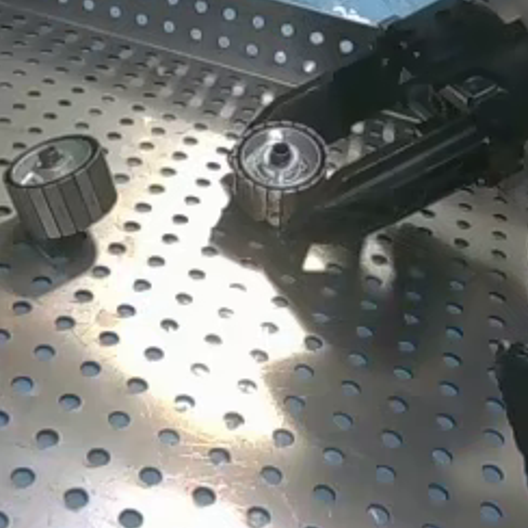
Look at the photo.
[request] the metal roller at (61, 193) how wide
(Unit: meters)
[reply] 0.03 meters
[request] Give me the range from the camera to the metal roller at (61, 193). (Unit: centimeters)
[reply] 28 centimeters
